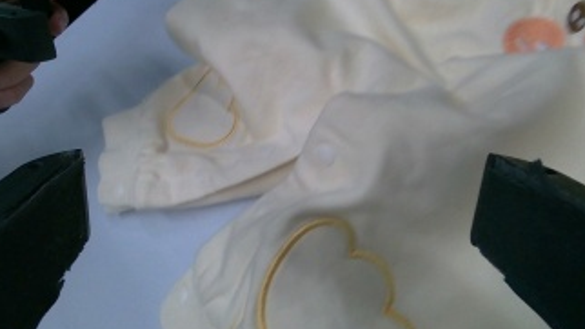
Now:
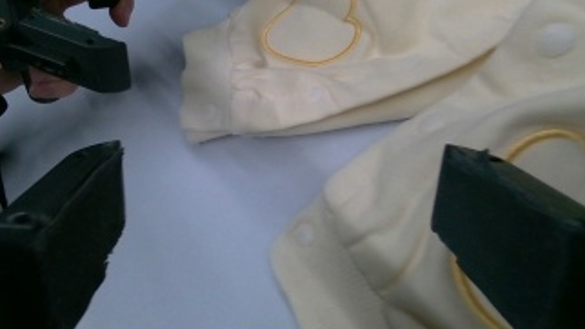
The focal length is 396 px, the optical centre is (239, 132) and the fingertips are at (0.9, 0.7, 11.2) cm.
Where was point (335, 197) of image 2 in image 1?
[199, 266]
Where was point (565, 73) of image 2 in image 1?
[333, 178]
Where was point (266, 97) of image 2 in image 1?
[163, 178]
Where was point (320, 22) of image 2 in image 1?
[211, 109]
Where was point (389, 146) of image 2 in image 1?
[235, 225]
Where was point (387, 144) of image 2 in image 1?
[235, 223]
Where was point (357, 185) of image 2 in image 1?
[214, 257]
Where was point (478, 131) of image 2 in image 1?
[278, 221]
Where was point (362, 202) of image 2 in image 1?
[213, 271]
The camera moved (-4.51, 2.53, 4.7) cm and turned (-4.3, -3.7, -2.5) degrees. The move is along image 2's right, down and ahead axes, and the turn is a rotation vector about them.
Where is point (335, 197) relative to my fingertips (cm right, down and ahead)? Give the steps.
In image 1: (199, 266)
Lens distortion: small
Without the rotation = (199, 266) rotated by (4.3, 3.7, 2.5) degrees = (220, 232)
Parallax in x = 220 - 335 = -115 px
Pixels from centre = 220 - 239 = -19 px
Depth = (focal length * move right - pixels from centre * move ahead) / parallax = (396 * (-4.51) - (-19) * 4.7) / (-115) = (-1785.96 - (-89.3)) / (-115) = -1696.66 / (-115) = 14.8 cm
Right of the camera = (x - centre x) * depth / focal length = (335 - 239) * 14.8 / 396 = 3.6 cm
Down from the camera = (y - centre y) * depth / focal length = (197 - 132) * 14.8 / 396 = 2.4 cm
Offset = (right, down, depth) - fingertips = (3.6, 2.4, 14.8) - (0.9, 0.7, 11.2) = (2.7, 1.7, 3.6) cm
Would the fingertips close on that exact spot? no
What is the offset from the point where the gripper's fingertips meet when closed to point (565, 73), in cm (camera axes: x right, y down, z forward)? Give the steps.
In image 1: (333, 178)
Lens distortion: small
Without the rotation = (333, 178) rotated by (4.3, 3.7, 2.5) degrees = (358, 153)
Parallax in x = 358 - 565 = -207 px
Pixels from centre = 358 - 239 = 119 px
Depth = (focal length * move right - pixels from centre * move ahead) / parallax = (396 * (-4.51) - 119 * 4.7) / (-207) = (-1785.96 - 559.3) / (-207) = -2345.26 / (-207) = 11.3 cm
Right of the camera = (x - centre x) * depth / focal length = (565 - 239) * 11.3 / 396 = 9.3 cm
Down from the camera = (y - centre y) * depth / focal length = (73 - 132) * 11.3 / 396 = -1.7 cm
Offset = (right, down, depth) - fingertips = (9.3, -1.7, 11.3) - (0.9, 0.7, 11.2) = (8.4, -2.4, 0.1) cm
Would the fingertips close on that exact spot? no
